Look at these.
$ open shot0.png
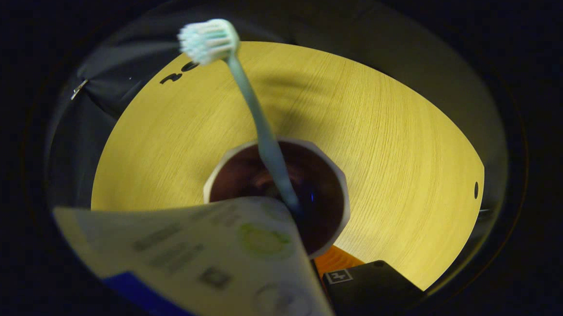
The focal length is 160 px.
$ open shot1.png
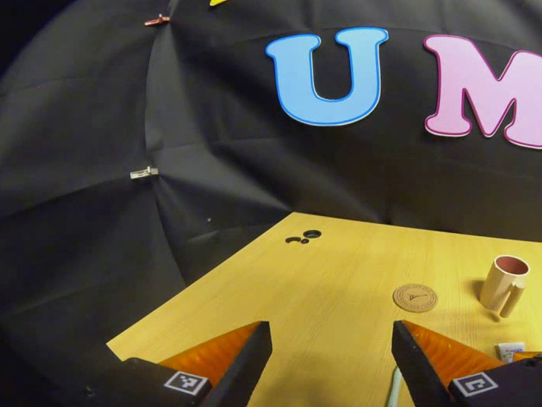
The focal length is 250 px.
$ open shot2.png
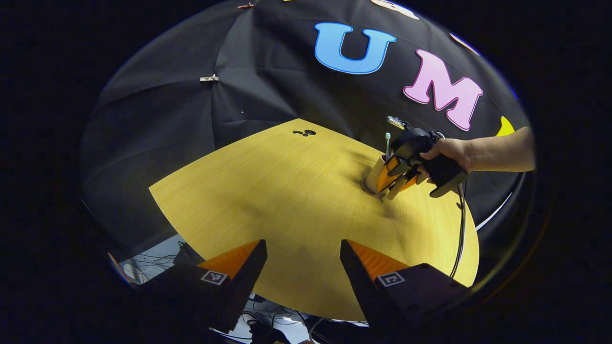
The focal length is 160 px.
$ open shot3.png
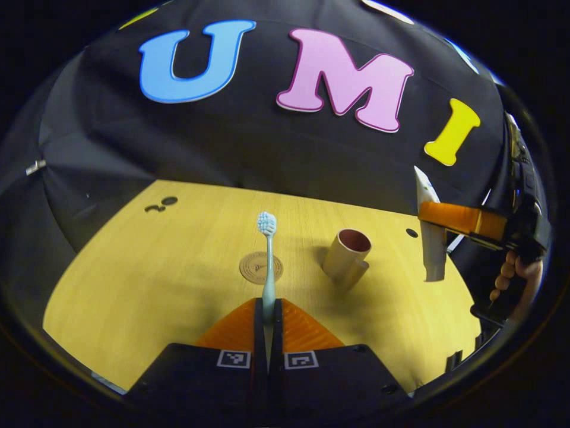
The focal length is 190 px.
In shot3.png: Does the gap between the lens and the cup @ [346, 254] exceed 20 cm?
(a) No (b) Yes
b
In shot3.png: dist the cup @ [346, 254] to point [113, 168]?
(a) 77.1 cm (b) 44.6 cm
a
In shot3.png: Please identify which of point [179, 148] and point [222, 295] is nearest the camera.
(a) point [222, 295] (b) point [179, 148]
a
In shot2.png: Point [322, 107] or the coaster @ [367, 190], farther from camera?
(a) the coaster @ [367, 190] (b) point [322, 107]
b
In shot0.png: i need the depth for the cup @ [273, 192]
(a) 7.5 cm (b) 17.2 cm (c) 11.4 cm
b
